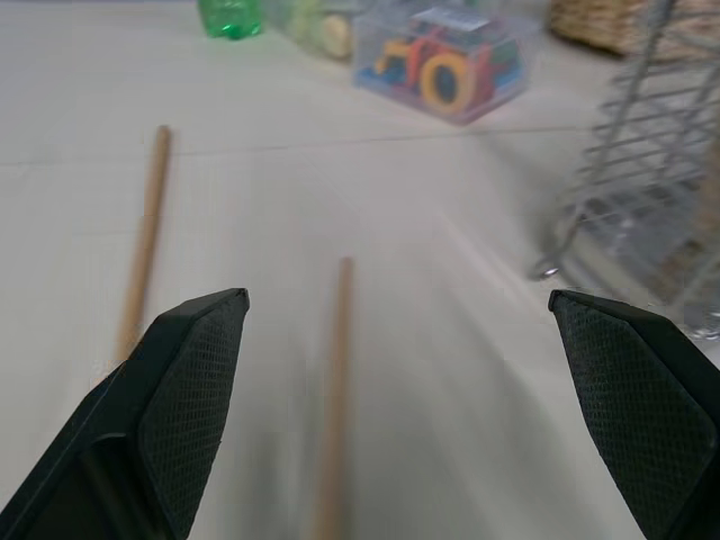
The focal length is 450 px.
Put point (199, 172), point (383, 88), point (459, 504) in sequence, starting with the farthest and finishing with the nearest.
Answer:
point (383, 88) > point (199, 172) > point (459, 504)

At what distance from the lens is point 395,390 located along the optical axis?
15.8 cm

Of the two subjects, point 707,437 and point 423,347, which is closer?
point 707,437

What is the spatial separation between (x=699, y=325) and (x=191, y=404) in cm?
18.5

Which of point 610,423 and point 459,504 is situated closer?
point 610,423

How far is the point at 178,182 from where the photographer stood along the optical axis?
0.249 meters

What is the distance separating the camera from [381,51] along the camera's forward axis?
0.349 meters

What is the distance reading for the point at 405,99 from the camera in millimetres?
347

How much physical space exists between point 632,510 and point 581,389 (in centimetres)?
2.4

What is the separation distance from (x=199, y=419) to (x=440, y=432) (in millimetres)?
95

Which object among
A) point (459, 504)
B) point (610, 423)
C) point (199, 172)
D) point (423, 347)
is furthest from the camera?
point (199, 172)

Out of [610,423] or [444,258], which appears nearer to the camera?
[610,423]

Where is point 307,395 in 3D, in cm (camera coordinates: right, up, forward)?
(-1.8, -4.2, 15.4)

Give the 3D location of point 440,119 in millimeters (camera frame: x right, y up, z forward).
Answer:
(60, 113, 325)

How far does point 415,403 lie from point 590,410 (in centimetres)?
7.5

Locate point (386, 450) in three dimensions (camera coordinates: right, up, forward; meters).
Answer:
(0.009, -0.057, 0.142)

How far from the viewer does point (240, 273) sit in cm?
19.7

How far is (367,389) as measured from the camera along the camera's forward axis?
0.158 metres

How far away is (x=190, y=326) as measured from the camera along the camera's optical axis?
0.073m

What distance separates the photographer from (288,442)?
142 millimetres

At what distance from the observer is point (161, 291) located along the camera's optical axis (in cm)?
18.6

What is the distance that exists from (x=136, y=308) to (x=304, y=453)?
0.093 m
